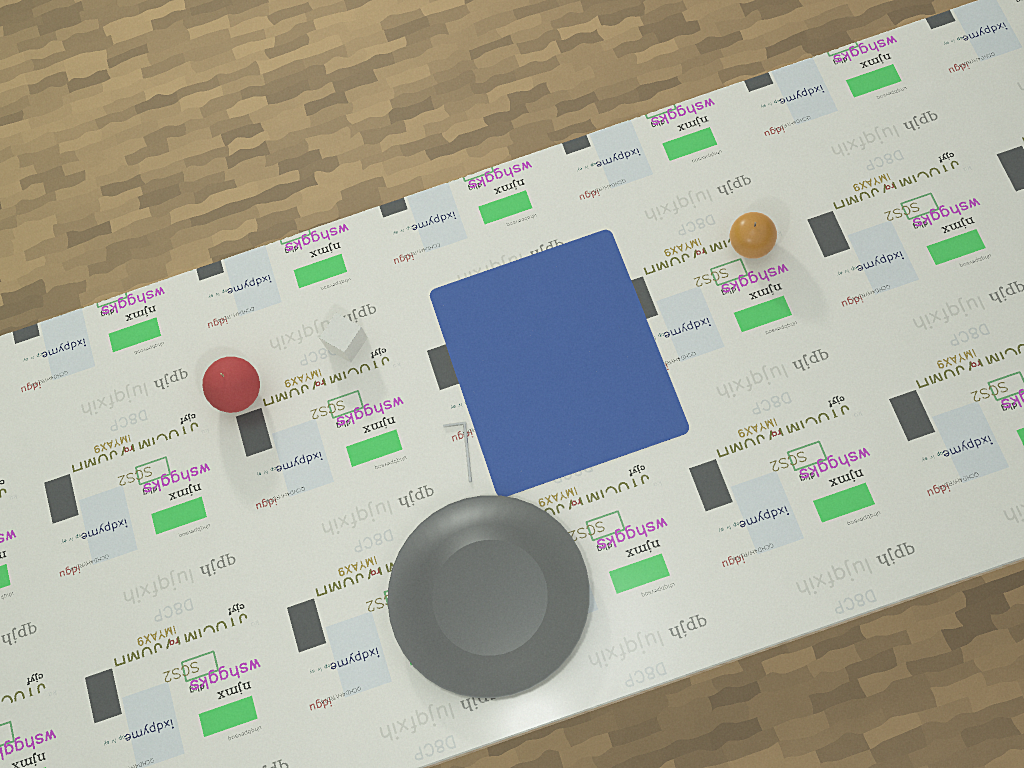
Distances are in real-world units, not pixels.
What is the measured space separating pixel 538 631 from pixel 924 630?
111.5cm

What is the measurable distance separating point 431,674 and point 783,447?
21.82 inches

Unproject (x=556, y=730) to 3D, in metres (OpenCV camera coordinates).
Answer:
(0.085, 0.665, 2.542)

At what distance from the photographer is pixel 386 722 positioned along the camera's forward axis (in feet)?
5.616

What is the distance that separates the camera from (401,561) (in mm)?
1756

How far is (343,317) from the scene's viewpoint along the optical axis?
73.03 inches

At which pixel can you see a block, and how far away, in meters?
(343, 337), 1.845 meters

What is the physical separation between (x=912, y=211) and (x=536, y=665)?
2.700 feet

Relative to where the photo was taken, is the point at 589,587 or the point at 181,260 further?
the point at 181,260

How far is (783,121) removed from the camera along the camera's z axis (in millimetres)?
1933

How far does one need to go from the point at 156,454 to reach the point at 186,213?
124.7 cm

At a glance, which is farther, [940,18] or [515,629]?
[940,18]

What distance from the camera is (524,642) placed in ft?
5.653

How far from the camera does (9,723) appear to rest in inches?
69.35

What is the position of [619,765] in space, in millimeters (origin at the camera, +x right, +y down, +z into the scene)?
(204, 723, 2509)

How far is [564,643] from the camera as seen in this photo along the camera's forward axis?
5.585ft

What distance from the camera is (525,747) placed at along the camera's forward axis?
99.89 inches

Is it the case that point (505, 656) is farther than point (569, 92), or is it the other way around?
point (569, 92)

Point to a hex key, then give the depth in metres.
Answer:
(466, 445), 1.818 metres
